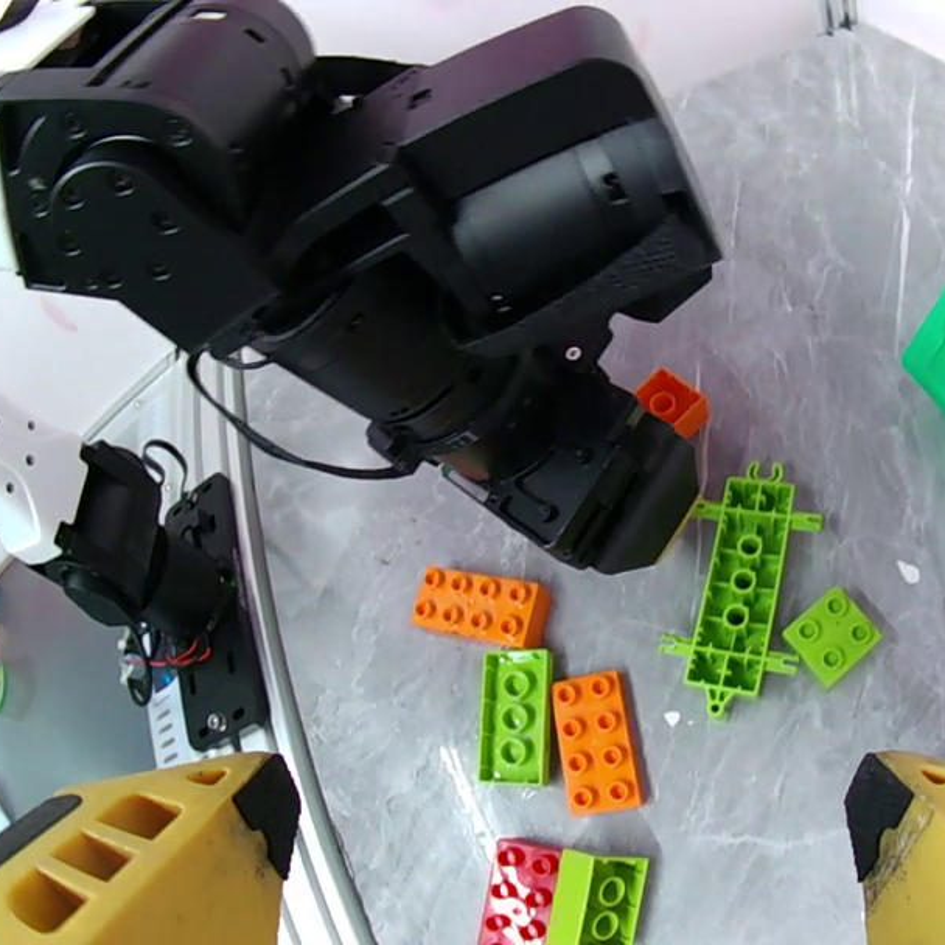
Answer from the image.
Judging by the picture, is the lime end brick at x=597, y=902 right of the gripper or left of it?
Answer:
right
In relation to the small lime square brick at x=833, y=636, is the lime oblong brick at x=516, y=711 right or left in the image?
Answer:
left
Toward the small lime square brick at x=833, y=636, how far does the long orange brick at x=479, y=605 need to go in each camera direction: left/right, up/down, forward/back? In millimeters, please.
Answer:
right 153, down 5 and back 59
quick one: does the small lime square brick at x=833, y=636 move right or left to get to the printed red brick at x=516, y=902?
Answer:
left
